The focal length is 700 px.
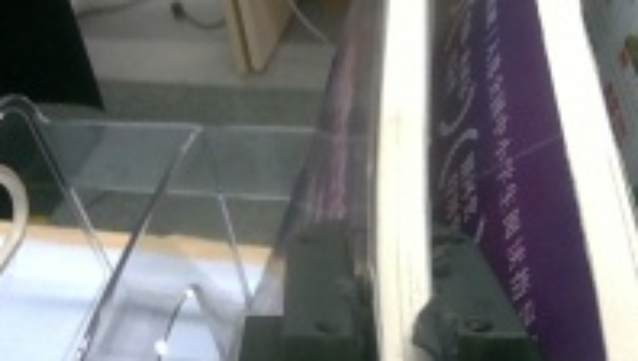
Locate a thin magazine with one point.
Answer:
[410,165]

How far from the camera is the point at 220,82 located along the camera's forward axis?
177.4 cm

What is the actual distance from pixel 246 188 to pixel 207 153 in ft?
0.088

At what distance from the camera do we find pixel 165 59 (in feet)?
6.174

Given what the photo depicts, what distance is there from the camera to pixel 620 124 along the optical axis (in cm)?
14.5

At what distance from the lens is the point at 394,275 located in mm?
86

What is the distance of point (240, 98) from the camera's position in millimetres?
1711

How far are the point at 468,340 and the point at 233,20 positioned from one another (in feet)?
5.512

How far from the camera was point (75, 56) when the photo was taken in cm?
135.6

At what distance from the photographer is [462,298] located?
82 millimetres

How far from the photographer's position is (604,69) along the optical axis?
16.1cm

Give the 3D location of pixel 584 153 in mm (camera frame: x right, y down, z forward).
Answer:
(34, -3, 91)

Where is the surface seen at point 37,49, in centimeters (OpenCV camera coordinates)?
(-53.7, -24.7, 134.7)
